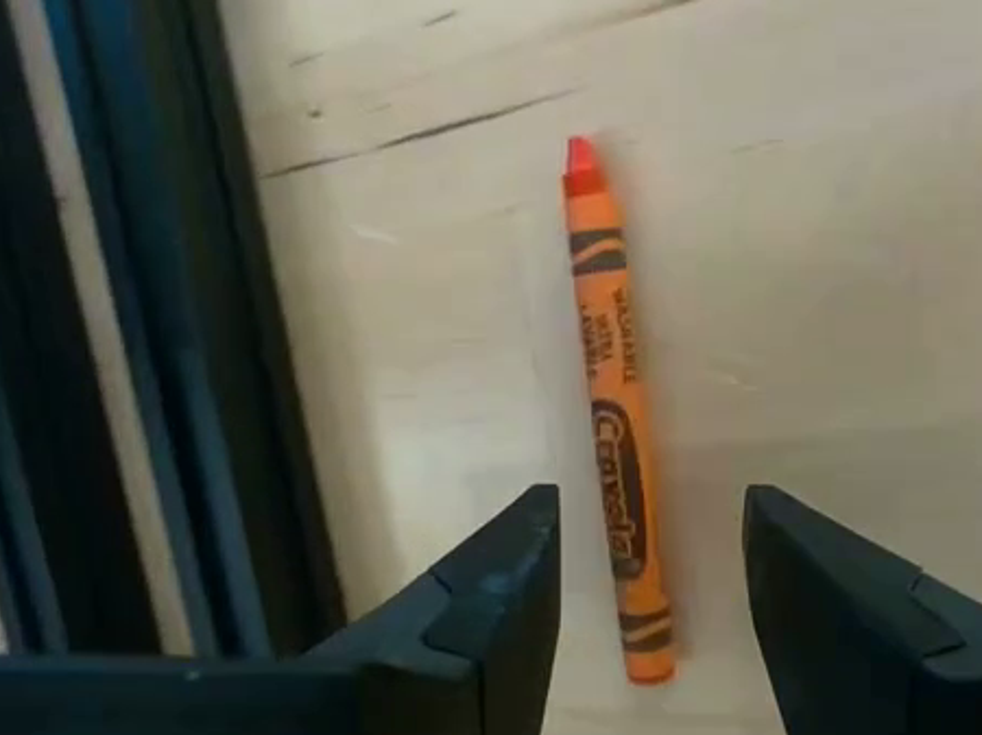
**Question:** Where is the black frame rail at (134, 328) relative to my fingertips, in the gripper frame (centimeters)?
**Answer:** Left: 9.3 centimeters / up: 2.4 centimeters / forward: 2.5 centimeters

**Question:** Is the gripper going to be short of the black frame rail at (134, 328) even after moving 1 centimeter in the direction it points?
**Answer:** Yep

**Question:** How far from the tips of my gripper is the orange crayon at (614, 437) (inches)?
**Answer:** 0.6 inches

